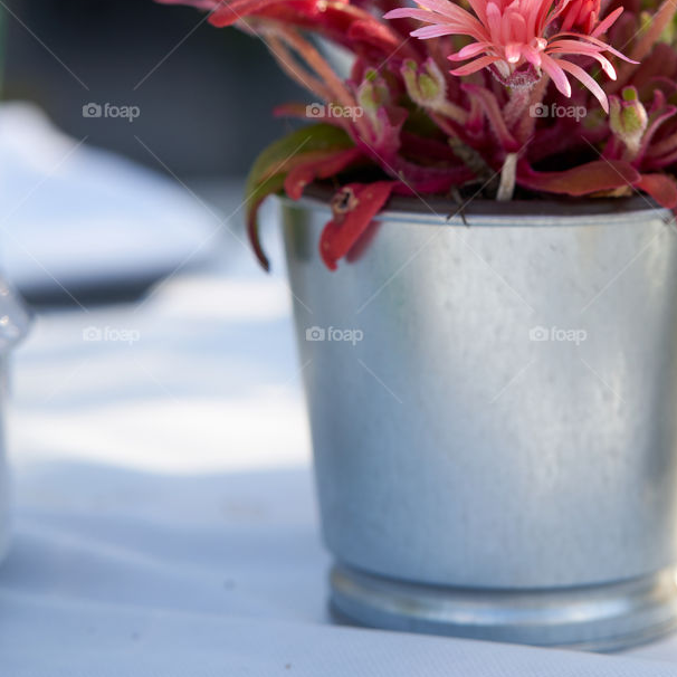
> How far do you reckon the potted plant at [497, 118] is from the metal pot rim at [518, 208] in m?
0.02 m
